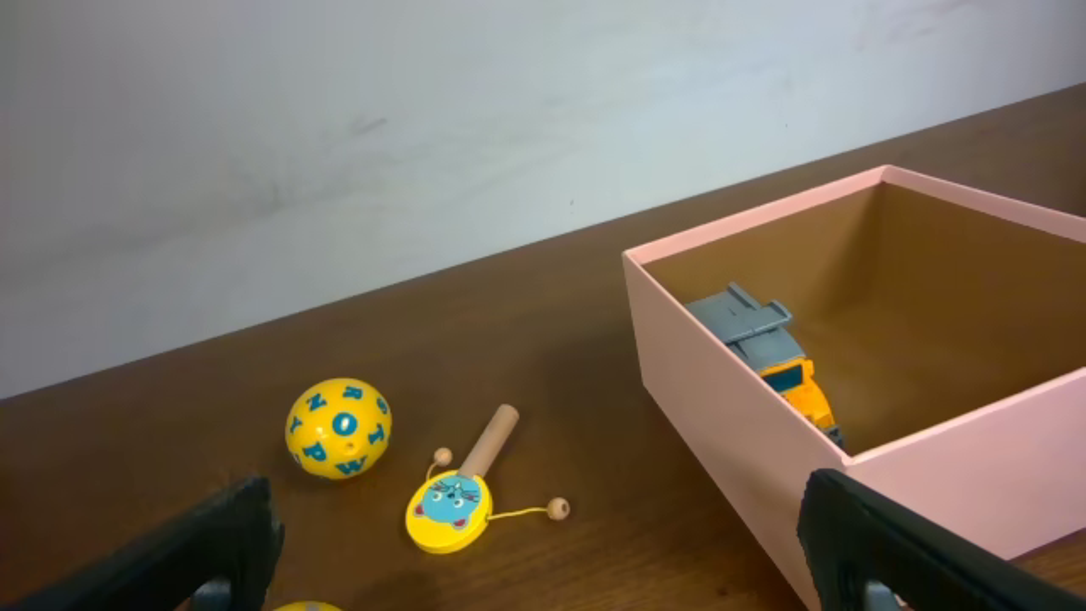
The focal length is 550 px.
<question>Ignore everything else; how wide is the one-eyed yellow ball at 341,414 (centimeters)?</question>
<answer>6.1 centimeters</answer>
